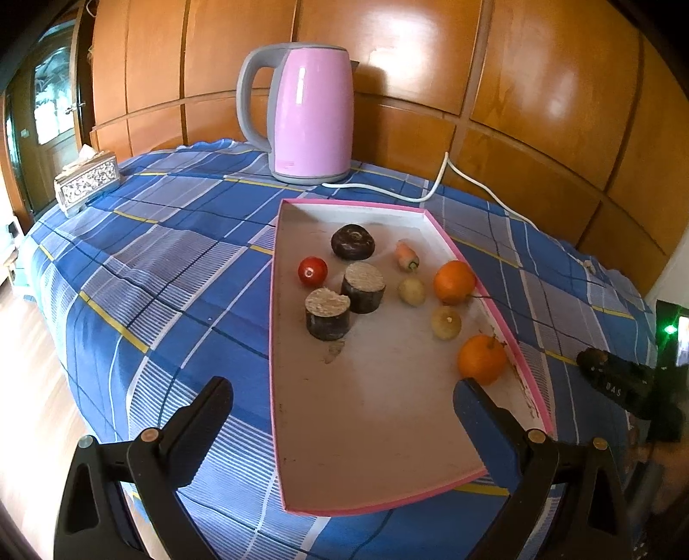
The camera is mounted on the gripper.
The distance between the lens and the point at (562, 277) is 0.33m.
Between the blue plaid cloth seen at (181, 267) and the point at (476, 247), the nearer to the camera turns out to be the blue plaid cloth seen at (181, 267).
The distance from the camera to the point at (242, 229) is 0.29m.
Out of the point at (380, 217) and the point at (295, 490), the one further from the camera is the point at (380, 217).
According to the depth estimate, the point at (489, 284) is 0.28m from the camera.
